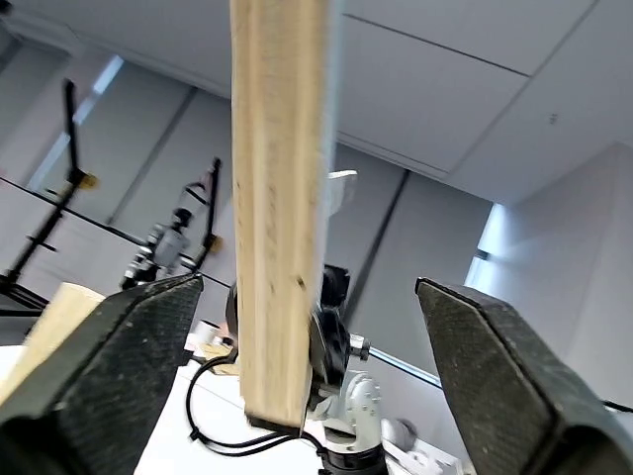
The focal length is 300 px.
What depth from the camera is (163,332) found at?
76mm

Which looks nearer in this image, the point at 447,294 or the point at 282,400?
the point at 447,294

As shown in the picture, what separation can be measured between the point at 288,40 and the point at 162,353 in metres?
0.122

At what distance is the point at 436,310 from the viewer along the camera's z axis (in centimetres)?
8.7

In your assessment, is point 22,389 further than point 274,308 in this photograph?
No

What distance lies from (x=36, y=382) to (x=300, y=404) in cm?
15.7

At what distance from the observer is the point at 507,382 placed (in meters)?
0.057

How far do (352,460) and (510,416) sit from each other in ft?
1.090

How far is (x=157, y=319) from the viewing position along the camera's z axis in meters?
0.074

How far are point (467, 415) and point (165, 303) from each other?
77mm

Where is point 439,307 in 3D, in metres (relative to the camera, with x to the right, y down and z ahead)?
(0.035, 0.014, 0.085)

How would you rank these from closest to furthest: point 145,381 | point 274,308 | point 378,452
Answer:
1. point 145,381
2. point 274,308
3. point 378,452

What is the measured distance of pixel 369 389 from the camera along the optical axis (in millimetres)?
326

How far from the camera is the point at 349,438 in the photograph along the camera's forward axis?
0.326 metres

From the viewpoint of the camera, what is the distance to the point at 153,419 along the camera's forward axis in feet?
0.237

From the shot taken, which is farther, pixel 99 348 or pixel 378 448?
pixel 378 448

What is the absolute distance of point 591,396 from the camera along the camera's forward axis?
0.050 metres

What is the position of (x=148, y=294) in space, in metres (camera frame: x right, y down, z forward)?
(-0.041, 0.009, 0.074)

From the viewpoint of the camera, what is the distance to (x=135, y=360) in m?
0.065

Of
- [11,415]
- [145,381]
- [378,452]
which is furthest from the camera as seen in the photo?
[378,452]

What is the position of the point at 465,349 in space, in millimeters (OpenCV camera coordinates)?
(35, 21, 70)
